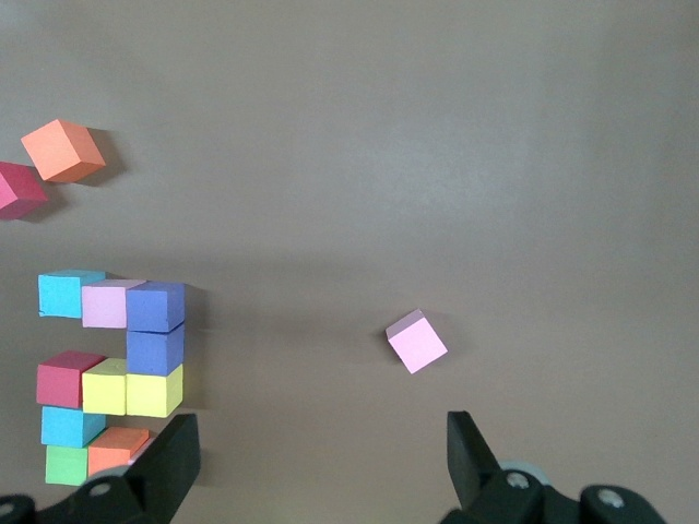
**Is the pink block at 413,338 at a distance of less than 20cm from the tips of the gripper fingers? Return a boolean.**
False

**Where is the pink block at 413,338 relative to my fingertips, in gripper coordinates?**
9.9cm right, 9.0cm down and 40.6cm forward

